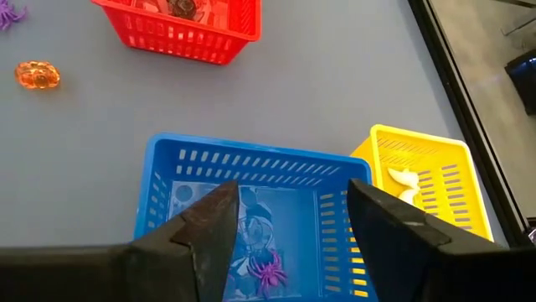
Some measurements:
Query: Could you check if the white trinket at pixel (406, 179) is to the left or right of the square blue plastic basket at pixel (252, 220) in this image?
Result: right
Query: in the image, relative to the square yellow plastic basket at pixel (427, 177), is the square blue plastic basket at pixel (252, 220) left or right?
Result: left
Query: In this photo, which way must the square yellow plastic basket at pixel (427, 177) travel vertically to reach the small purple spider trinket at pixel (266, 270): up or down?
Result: down
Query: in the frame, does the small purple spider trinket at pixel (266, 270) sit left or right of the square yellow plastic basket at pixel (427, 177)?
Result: left
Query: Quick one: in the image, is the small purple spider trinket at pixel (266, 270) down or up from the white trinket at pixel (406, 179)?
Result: down
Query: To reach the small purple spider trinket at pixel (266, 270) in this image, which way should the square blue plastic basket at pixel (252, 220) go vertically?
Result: down
